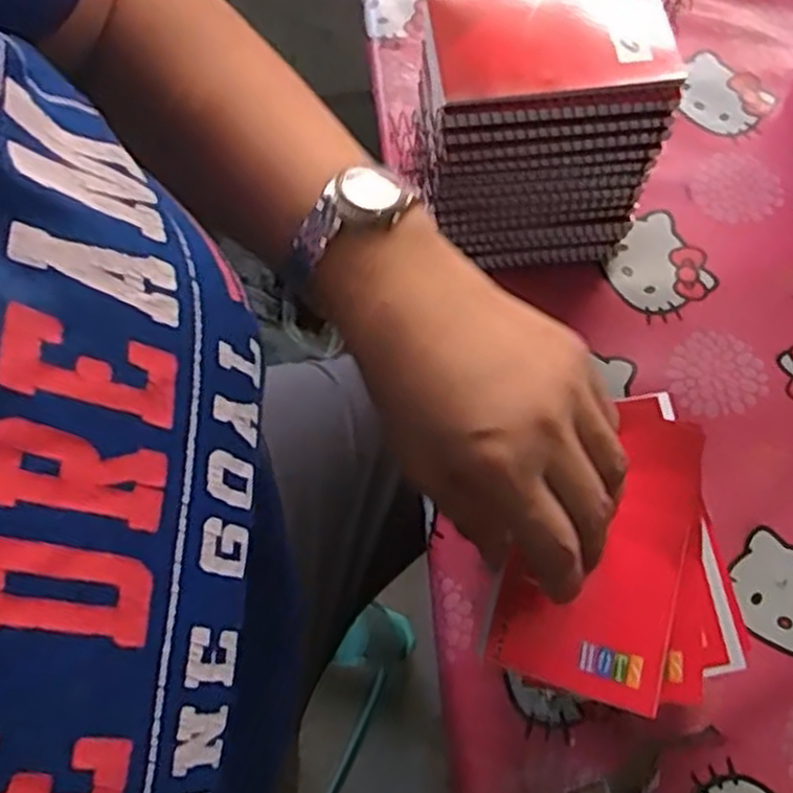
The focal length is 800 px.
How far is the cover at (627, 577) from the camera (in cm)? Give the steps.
Endpoints: (641, 397), (576, 696)
Real size ~ 13.5 cm
Size in pixels = sqrt((641 - 576)**2 + (696 - 397)**2) = 306 px
Depth = focal length * real size / size in pixels = 800 * 13.5 / 306 = 35.3 cm
